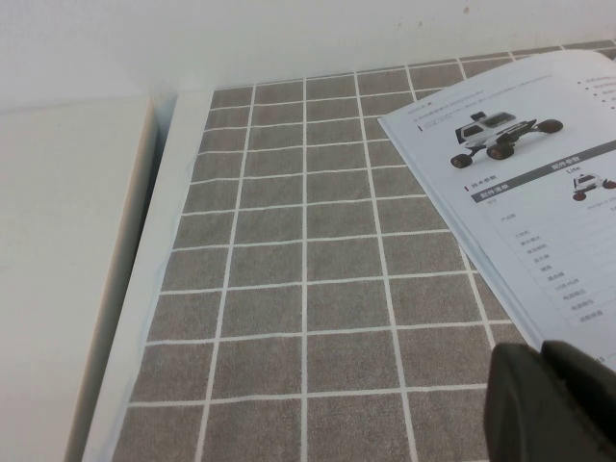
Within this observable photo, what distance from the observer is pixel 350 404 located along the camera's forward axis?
0.297 m

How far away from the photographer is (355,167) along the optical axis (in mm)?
461

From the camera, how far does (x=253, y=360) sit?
1.076 ft

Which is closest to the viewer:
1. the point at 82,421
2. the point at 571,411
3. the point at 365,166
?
the point at 571,411

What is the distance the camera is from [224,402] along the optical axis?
30.9cm

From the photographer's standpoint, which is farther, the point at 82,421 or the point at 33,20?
the point at 33,20

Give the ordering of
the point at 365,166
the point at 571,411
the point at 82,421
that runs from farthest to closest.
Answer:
the point at 365,166 → the point at 82,421 → the point at 571,411

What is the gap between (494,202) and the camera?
403 millimetres

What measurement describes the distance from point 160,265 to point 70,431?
12.8cm

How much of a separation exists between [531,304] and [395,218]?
113mm

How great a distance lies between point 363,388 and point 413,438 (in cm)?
3.7

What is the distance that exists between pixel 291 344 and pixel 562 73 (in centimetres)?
36.4

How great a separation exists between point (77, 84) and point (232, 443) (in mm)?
440

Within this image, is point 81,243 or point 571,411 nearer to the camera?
point 571,411

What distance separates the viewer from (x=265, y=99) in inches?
22.63

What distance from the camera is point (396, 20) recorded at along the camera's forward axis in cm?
56.2

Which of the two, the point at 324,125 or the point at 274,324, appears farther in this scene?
the point at 324,125

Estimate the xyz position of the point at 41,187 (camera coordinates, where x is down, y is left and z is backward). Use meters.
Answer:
(-0.044, 0.224, -0.499)

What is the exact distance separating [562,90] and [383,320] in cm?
29.1

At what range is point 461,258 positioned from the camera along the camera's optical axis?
36.7 cm

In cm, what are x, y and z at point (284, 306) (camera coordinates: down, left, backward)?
(4.1, 1.2, -35.7)

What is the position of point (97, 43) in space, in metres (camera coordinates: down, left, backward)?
(-0.187, 0.197, -0.560)

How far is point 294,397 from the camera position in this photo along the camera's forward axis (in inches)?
12.02
